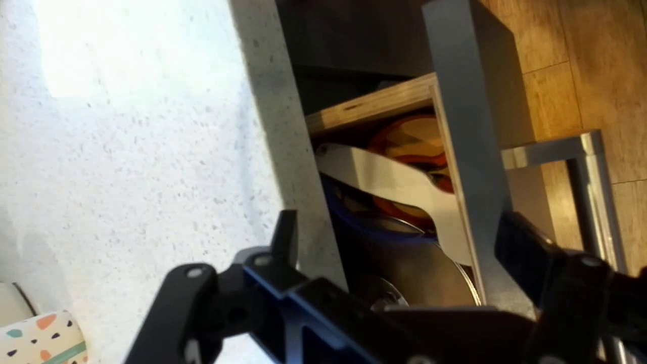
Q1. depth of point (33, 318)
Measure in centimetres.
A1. Approximately 33 cm.

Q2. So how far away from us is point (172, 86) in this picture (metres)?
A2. Around 0.20 m.

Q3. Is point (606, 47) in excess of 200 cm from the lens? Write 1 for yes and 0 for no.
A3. 0

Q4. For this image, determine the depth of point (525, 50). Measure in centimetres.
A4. Approximately 92 cm.

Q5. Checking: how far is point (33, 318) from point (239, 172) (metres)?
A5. Somewhere around 0.29 m.

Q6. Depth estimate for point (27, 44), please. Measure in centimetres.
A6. Somewhere near 29 cm.

